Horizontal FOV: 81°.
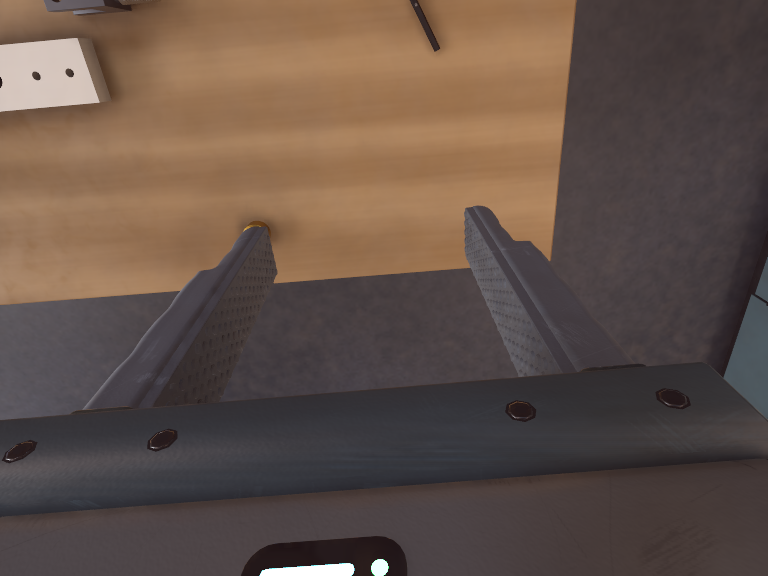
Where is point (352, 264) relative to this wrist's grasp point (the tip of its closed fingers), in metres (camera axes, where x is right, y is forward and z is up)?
(-0.034, 0.383, 0.009)

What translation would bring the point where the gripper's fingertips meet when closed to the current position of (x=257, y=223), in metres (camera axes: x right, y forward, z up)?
(-0.149, 0.345, 0.058)

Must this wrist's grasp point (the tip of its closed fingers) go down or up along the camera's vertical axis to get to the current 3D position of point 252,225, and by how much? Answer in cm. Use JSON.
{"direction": "up", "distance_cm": 5.5}

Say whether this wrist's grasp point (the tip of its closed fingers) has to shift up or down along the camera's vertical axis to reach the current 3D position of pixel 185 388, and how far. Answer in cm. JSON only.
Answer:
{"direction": "down", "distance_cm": 4.7}

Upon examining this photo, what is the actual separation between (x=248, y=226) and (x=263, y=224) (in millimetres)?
19

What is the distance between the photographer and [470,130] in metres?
0.515

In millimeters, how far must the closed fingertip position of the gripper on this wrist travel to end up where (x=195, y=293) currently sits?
85

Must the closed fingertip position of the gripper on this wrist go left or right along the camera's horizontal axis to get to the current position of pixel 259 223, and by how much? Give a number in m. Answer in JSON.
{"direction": "left", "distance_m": 0.147}

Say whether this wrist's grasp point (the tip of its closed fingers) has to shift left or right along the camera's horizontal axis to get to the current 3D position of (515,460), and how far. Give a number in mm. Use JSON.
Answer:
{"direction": "right", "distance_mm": 26}

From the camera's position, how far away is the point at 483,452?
0.214 feet

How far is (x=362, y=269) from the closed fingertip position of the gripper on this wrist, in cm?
38.7

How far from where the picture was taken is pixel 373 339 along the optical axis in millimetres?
1625

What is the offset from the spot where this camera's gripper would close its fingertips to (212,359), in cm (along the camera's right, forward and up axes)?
(-4.3, -7.7, -4.2)

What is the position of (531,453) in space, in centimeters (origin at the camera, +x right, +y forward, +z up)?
(2.1, 6.4, -2.4)

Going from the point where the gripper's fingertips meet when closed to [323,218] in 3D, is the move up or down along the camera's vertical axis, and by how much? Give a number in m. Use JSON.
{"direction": "up", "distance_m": 0.065}

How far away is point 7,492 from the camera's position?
67mm

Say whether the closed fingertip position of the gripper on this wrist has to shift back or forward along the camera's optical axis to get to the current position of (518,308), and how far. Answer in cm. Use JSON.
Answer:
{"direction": "back", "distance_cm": 8.4}

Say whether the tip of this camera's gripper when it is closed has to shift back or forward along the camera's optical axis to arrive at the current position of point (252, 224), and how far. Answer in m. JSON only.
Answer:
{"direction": "forward", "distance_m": 0.341}
